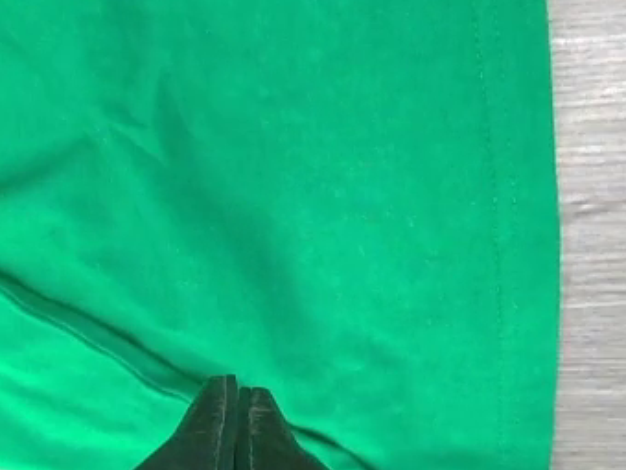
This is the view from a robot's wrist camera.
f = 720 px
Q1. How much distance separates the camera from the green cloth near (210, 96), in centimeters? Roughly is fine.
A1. It's 22 centimeters away.

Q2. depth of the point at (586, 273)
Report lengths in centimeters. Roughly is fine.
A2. The camera is 24 centimeters from the point at (586, 273).

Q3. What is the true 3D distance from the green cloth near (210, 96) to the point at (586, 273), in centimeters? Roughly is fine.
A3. approx 13 centimeters

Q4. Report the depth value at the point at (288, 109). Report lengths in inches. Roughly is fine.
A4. Close to 9 inches.

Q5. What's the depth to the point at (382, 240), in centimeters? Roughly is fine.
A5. The point at (382, 240) sits about 24 centimeters away.

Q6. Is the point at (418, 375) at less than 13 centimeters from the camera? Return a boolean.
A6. false

